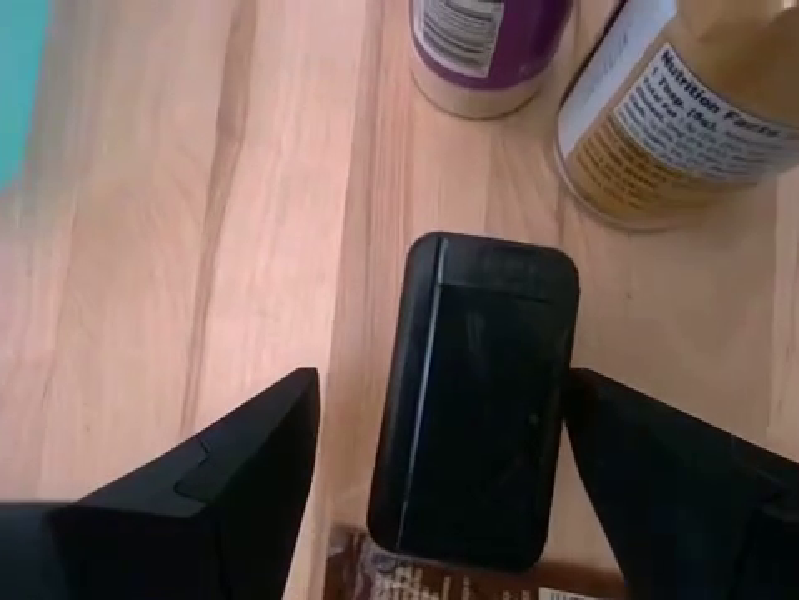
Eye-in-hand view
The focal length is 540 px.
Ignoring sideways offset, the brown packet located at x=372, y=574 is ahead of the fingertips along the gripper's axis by 0.03 m.
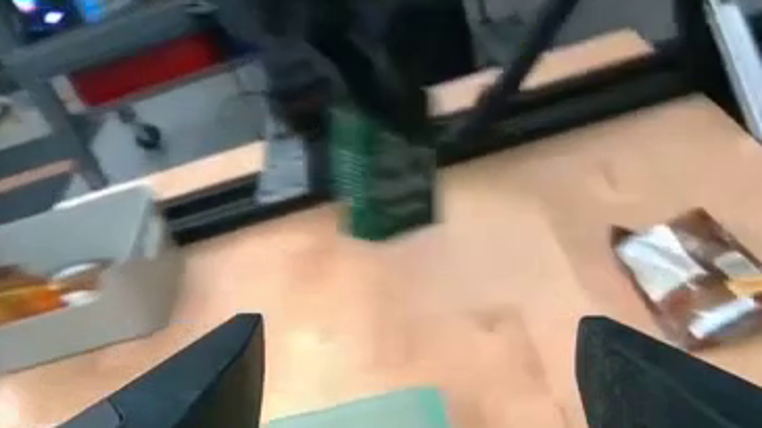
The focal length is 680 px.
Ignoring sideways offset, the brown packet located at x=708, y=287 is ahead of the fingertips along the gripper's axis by 0.31 m.
